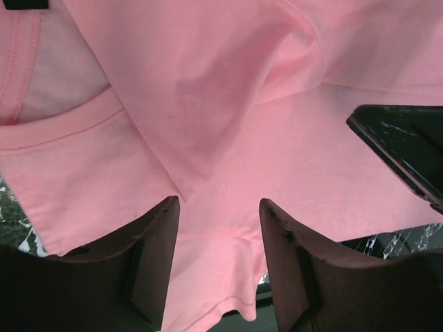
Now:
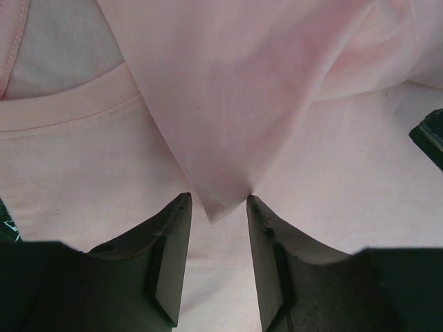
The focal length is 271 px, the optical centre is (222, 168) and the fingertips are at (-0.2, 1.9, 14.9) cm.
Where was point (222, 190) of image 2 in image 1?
[194, 177]
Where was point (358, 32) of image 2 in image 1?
[281, 53]
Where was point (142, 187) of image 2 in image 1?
[130, 181]
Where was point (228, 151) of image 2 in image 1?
[195, 147]
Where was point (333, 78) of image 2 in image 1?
[268, 87]
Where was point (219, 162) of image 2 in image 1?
[189, 156]
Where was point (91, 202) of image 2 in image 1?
[90, 197]
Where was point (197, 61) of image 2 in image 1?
[166, 81]
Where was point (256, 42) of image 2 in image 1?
[208, 64]
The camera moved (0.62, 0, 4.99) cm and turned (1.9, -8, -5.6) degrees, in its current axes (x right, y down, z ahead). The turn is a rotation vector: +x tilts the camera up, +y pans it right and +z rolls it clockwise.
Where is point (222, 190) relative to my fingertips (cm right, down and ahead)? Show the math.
In image 1: (194, 177)
Lens distortion: small
With the camera's turn undone = (194, 177) rotated by (-1.9, 8, 5.6) degrees = (231, 185)
Parallax in x = 231 - 222 = 9 px, too small to triangulate
Depth ≈ 16.8 cm
Right of the camera = (x - centre x) × depth / focal length = (222 - 222) × 16.8 / 271 = 0.0 cm
Down from the camera = (y - centre y) × depth / focal length = (190 - 168) × 16.8 / 271 = 1.4 cm
From the fingertips = (right, down, depth) - fingertips = (0.0, 1.4, 16.8) - (-0.2, 1.9, 14.9) = (0.2, -0.5, 1.9) cm
Is that point where the fingertips would close? no
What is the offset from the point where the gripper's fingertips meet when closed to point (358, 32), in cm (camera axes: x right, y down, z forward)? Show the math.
In image 1: (281, 53)
Lens distortion: small
With the camera's turn undone = (281, 53) rotated by (-1.9, 8, 5.6) degrees = (332, 67)
Parallax in y = 67 - 32 = 35 px
Pixels from centre = 67 - 168 = -101 px
Depth = (focal length × move down - pixels from centre × move ahead) / parallax = (271 × 0 - (-101) × 4.99) / 35 = (0 - (-503.99)) / 35 = 503.99 / 35 = 14.4 cm
Right of the camera ≈ 7.4 cm
Down from the camera ≈ -7.4 cm
From the fingertips = (right, down, depth) - fingertips = (7.4, -7.4, 14.4) - (-0.2, 1.9, 14.9) = (7.6, -9.3, -0.5) cm
Is that point where the fingertips would close? no
